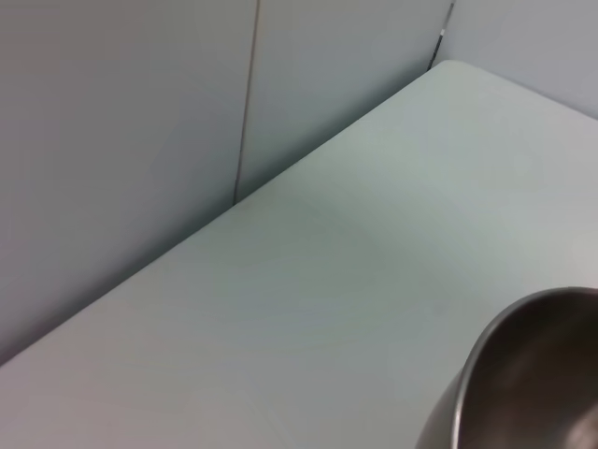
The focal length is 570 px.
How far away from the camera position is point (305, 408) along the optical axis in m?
0.35

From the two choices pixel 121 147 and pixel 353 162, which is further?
pixel 353 162

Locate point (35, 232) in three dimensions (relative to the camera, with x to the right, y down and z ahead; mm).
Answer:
(-143, 3, 320)

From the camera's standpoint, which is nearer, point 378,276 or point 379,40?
point 378,276

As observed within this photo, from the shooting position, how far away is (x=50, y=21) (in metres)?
0.26

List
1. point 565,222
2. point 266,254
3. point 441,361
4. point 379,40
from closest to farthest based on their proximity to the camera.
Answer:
point 441,361 → point 266,254 → point 565,222 → point 379,40

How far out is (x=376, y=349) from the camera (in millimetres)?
389

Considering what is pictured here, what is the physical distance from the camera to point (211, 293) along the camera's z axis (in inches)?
15.76

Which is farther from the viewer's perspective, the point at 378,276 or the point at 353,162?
the point at 353,162

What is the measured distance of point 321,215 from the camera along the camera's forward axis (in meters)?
0.48

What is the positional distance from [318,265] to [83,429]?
19.7 centimetres

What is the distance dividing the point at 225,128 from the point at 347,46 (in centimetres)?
16.8

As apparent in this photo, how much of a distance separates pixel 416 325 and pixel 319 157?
0.19 meters

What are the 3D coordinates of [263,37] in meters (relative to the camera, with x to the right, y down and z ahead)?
(-0.021, -0.134, 0.405)

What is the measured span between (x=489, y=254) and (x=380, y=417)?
7.41 inches

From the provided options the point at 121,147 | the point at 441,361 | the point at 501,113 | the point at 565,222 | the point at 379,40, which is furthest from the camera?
the point at 501,113

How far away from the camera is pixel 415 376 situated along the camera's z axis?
1.242 ft

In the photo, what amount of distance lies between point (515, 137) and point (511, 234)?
6.27 inches

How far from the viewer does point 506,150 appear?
0.59 meters

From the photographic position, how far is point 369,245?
1.508 feet

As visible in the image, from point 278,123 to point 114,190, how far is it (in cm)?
17.8

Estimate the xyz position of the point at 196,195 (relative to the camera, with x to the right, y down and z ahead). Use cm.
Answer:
(-7.4, -2.5, 43.7)

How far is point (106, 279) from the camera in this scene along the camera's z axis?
0.40 metres
